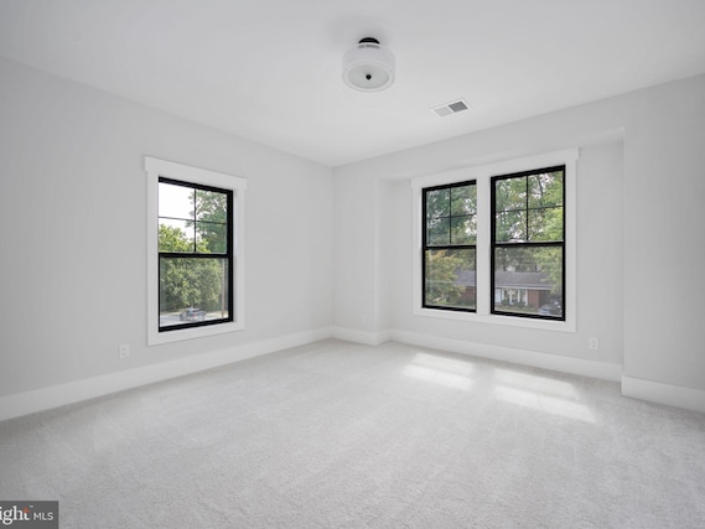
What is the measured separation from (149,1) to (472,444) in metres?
3.38

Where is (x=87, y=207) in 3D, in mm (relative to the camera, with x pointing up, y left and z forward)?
(491, 2272, 3197)

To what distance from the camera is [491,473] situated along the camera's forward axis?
1989 millimetres

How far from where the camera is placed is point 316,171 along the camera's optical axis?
5.38 metres

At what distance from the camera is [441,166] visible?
4.49 m

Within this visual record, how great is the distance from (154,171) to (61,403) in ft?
7.09

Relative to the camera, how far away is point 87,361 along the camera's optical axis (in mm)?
3193

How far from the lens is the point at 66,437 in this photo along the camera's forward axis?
2.50 meters

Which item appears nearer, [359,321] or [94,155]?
[94,155]

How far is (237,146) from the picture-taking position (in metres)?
4.33

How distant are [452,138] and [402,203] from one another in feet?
4.14

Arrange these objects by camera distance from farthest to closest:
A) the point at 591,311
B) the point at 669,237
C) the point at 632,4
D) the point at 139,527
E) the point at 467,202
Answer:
the point at 467,202, the point at 591,311, the point at 669,237, the point at 632,4, the point at 139,527

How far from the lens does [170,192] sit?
386 cm

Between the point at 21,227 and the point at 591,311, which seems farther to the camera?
the point at 591,311

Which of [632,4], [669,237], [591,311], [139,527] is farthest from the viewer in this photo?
[591,311]

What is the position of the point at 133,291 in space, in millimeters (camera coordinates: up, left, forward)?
(-257, 2054, 3476)

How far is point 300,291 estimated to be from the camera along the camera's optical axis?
5116 mm

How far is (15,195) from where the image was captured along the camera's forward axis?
9.35 ft

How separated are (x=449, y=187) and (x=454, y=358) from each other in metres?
2.26

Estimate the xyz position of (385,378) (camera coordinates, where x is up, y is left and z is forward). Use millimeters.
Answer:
(-1161, -351, 3630)

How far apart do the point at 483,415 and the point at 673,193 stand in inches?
95.0

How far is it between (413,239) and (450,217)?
607 millimetres
